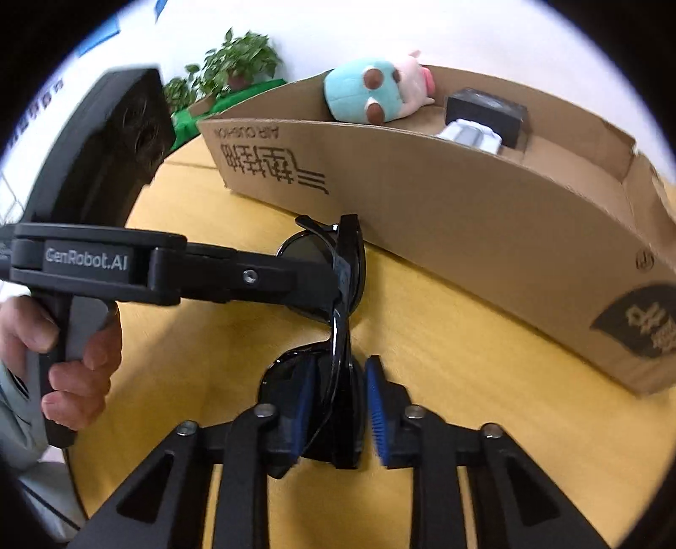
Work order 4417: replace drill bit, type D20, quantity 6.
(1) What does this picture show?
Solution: A hand holds a black gripper device by a pair of dark sunglasses on a yellow wooden table, with a second gripper in the foreground and an open cardboard box holding a plush toy and other items behind.
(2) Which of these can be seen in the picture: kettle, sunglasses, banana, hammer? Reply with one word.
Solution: Sunglasses
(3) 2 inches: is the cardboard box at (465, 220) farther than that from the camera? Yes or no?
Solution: Yes.
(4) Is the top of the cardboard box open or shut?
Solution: The top of the cardboard box is open.
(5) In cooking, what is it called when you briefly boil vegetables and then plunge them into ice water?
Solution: Blanching
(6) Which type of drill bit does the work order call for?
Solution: The work order calls for a type D20 drill bit.
